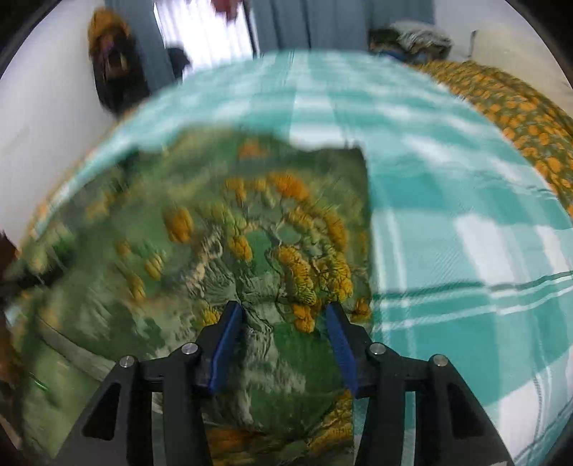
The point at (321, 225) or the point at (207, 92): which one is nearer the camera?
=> The point at (321, 225)
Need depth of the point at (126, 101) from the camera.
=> ~131.1 centimetres
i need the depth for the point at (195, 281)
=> ~11.8 centimetres
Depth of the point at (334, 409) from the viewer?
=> ~9.1 centimetres
